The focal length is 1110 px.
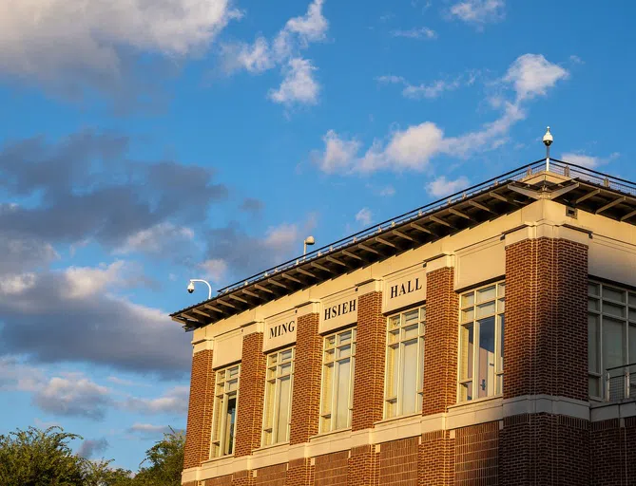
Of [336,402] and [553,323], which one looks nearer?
[553,323]

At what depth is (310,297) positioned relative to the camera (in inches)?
1711

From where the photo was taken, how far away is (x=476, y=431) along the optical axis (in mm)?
33688

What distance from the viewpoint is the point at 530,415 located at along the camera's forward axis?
31.8m

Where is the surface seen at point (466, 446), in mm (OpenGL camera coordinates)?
(4546, -6251, -33906)

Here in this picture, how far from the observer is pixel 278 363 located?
44.7 m

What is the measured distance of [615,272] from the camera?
34.3 m

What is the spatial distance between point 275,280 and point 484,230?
11.6 m

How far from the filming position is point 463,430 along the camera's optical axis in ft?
112

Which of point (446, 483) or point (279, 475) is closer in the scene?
point (446, 483)

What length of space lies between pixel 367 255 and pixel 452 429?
8.48 metres

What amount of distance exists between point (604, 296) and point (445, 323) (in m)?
5.06

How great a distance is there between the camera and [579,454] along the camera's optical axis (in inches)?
1259

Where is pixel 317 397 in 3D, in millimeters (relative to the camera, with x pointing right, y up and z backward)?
(-36, -5818, -41656)

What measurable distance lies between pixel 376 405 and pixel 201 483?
484 inches

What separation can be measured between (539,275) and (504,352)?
8.53ft

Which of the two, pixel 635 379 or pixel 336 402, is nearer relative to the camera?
pixel 635 379

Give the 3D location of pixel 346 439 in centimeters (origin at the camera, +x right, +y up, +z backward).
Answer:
(101, -701, -3928)

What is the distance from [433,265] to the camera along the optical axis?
36.9 metres

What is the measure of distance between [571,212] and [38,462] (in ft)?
124

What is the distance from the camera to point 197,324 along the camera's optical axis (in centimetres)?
5069
